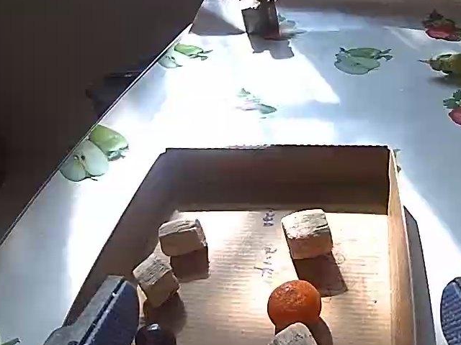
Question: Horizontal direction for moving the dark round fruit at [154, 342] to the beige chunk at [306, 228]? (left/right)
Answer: Right.

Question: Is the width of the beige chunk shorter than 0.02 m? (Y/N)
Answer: N.

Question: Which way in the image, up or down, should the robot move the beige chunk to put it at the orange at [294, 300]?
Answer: Down.

